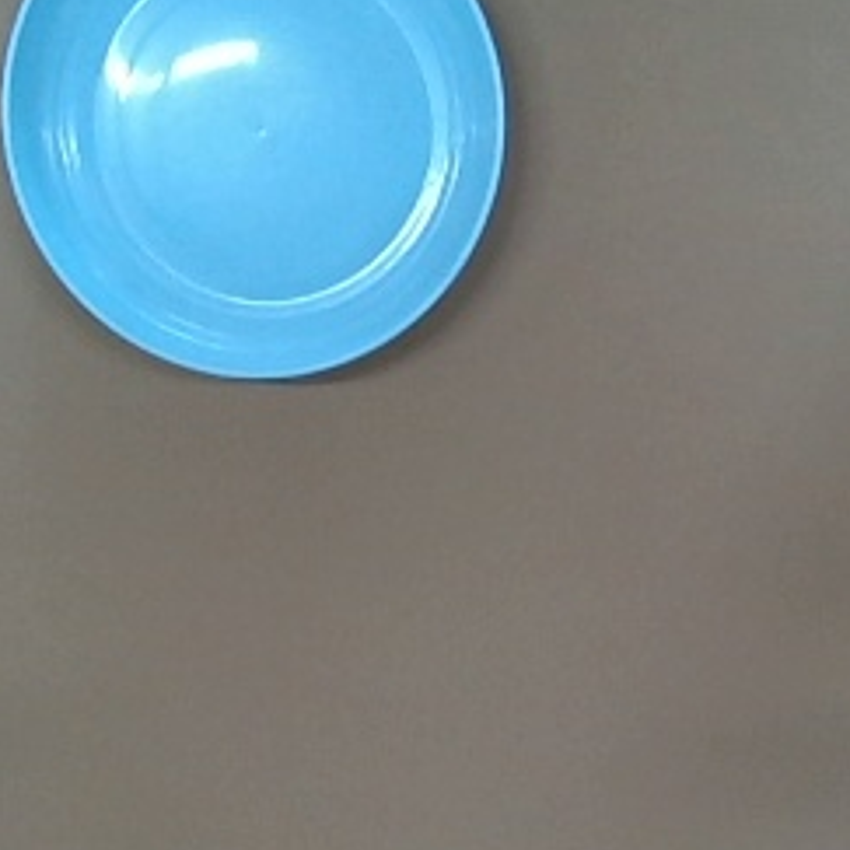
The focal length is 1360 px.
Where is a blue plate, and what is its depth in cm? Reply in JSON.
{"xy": [253, 113], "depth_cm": 54.7}
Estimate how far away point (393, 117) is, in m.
0.543
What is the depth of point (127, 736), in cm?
61.5
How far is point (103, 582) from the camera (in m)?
0.599
